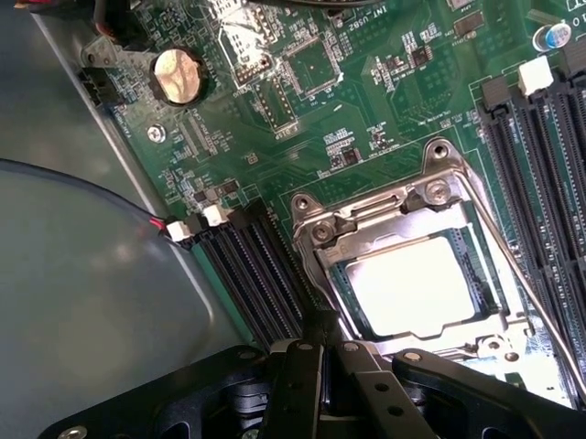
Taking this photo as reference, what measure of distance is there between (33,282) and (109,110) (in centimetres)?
8.3

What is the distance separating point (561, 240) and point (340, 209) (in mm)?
80

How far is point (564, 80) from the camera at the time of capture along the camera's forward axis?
0.330 ft

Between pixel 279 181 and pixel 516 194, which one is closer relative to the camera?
pixel 516 194

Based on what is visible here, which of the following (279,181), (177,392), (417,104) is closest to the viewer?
(177,392)

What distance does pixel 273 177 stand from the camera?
152mm

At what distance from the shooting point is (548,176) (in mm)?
121

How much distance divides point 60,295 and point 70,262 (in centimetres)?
1.2

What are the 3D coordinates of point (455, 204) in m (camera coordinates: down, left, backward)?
(-0.007, -0.058, -0.128)

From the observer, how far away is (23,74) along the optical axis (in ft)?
0.428

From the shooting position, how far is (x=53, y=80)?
0.465 feet

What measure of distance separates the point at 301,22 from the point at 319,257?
90 mm

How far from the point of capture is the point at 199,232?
153 millimetres

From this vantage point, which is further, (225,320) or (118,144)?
(225,320)

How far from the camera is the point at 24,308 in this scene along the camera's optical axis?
0.353 ft

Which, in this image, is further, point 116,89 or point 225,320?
point 225,320

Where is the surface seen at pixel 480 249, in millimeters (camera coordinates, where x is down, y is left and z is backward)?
(10, -72, -136)

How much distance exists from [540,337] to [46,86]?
0.725ft

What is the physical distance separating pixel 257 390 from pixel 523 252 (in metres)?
0.108

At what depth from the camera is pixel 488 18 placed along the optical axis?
111 mm

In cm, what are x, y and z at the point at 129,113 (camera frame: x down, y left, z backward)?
(-4.9, 7.2, -15.8)

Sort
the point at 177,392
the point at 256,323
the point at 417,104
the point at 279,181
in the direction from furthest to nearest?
1. the point at 256,323
2. the point at 279,181
3. the point at 417,104
4. the point at 177,392

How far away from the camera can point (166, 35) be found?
0.460 ft
